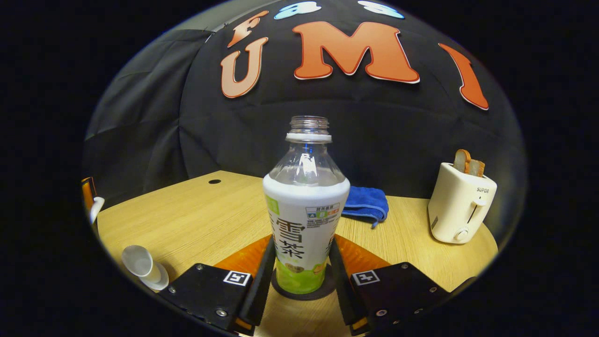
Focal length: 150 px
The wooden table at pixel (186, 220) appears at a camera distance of 0.294m.
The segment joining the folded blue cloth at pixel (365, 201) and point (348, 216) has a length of 0.058m.
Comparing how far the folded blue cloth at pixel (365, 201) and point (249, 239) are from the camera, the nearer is point (249, 239).
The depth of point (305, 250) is 0.094m.
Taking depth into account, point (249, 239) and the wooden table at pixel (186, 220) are 0.205m apart.
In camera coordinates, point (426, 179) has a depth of 0.331m.
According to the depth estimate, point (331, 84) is 0.344m from the camera.
